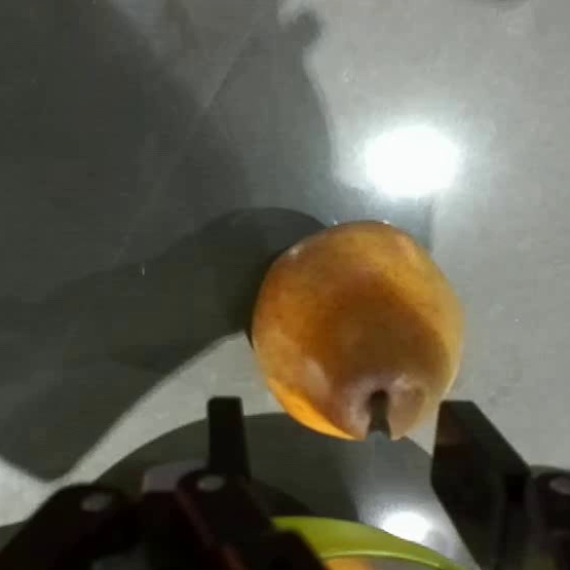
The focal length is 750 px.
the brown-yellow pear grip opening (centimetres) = 5.9
